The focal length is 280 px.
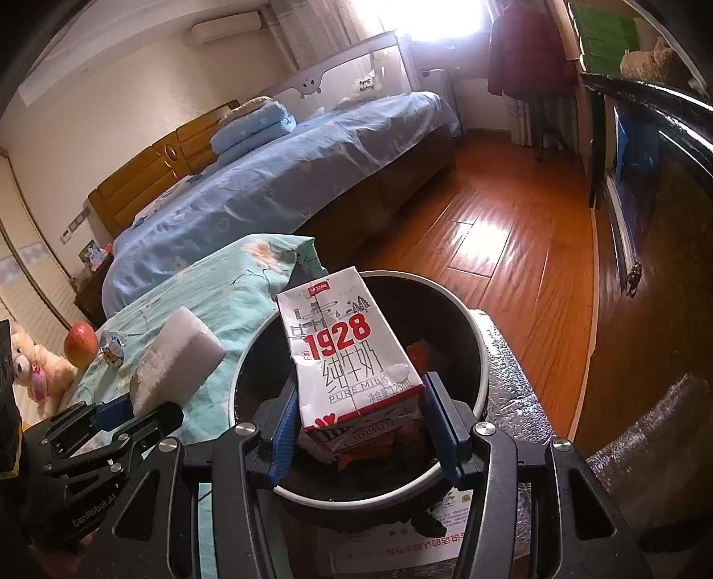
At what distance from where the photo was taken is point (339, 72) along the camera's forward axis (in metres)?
1.397

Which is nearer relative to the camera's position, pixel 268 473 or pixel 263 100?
pixel 268 473

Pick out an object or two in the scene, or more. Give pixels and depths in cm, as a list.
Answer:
- milk carton [352, 356]: 10.9 cm
- trash bin [479, 356]: 16.3 cm

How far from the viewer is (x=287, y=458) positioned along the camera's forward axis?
80 mm

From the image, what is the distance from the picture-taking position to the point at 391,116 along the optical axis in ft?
3.062

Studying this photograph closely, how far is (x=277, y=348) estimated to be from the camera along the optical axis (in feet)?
0.817

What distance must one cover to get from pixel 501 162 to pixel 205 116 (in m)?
2.585

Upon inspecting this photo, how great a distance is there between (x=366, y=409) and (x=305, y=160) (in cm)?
78.9

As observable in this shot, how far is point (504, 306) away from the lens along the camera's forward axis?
2.334 feet

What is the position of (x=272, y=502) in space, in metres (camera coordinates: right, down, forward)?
(-0.067, 0.146, 0.158)

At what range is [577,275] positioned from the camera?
681mm

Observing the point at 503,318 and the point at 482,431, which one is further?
the point at 503,318

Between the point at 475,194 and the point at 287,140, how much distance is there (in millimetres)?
896

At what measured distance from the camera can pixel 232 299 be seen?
0.268 metres

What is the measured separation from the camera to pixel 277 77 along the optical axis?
2.205 meters

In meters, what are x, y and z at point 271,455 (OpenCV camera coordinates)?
(-0.027, 0.045, 0.070)

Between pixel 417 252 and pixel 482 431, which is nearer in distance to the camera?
pixel 482 431

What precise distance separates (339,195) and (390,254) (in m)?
0.312
